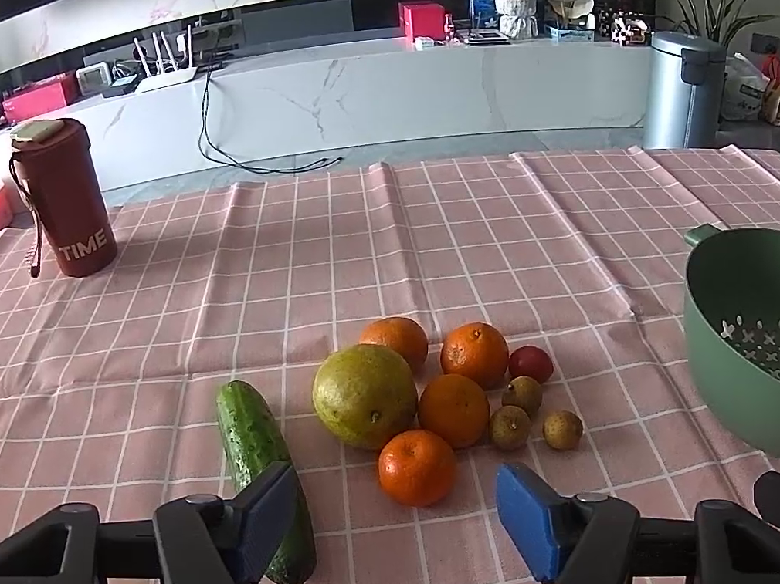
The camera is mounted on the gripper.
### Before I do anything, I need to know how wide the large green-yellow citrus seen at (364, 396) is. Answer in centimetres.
About 6 cm.

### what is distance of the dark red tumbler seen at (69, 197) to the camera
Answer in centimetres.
It's 50 cm away.

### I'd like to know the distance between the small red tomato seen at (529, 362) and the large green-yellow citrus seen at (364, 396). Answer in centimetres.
Around 12 cm, point to point.

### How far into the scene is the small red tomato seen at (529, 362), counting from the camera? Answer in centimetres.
Around 38 cm.

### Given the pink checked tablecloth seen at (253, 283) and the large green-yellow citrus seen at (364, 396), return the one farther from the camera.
Looks like the pink checked tablecloth.

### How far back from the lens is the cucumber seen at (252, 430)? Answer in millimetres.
Somewhere near 330 mm.

